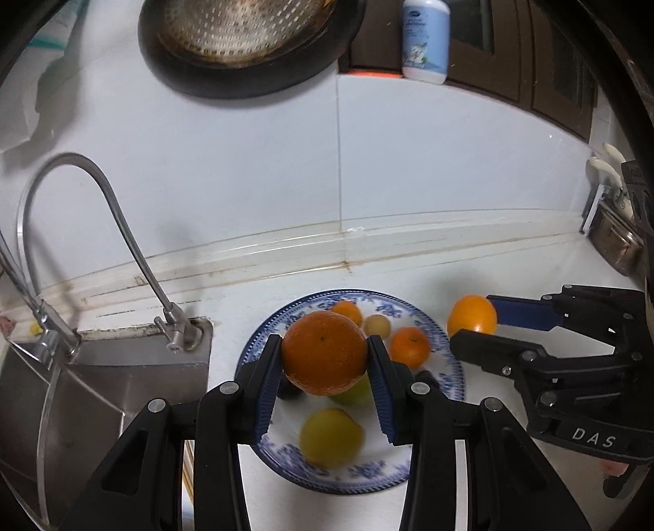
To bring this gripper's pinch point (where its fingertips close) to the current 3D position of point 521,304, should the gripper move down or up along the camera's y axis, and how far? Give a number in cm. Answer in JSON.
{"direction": "up", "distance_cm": 1.9}

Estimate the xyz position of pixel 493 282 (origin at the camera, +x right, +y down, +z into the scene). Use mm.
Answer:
(249, 8, 309)

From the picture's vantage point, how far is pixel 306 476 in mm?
149

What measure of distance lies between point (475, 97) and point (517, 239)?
29.5 cm

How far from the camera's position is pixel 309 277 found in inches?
13.19

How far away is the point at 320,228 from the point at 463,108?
254 millimetres

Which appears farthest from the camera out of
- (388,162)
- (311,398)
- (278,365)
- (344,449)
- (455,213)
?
(455,213)

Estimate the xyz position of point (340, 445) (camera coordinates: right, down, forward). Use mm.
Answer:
(11, 116, 146)

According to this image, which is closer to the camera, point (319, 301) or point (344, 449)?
point (344, 449)

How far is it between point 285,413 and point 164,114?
0.323m

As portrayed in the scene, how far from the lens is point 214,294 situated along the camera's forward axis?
321mm

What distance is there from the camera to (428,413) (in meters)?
0.064

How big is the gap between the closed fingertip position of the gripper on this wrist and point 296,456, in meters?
0.116

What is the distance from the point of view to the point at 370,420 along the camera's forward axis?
7.52 inches

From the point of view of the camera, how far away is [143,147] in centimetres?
19.9

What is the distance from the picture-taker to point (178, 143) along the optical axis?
0.690ft

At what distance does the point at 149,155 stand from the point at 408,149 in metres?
0.306

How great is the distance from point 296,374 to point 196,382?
20.4 centimetres

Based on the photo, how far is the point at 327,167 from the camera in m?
0.268

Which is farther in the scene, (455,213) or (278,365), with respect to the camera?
(455,213)

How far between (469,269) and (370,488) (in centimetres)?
31.7

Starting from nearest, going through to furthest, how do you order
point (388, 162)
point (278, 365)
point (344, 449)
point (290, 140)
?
1. point (278, 365)
2. point (344, 449)
3. point (290, 140)
4. point (388, 162)

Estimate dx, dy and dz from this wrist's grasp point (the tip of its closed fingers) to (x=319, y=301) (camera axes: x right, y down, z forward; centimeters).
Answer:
(-0.5, -0.8, 15.6)

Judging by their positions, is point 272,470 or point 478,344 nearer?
point 478,344

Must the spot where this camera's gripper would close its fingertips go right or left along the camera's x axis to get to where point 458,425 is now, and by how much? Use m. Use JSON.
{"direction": "right", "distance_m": 0.044}

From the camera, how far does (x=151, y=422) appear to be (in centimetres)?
5.4

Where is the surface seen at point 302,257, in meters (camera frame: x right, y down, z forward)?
(-0.028, -0.027, 0.330)
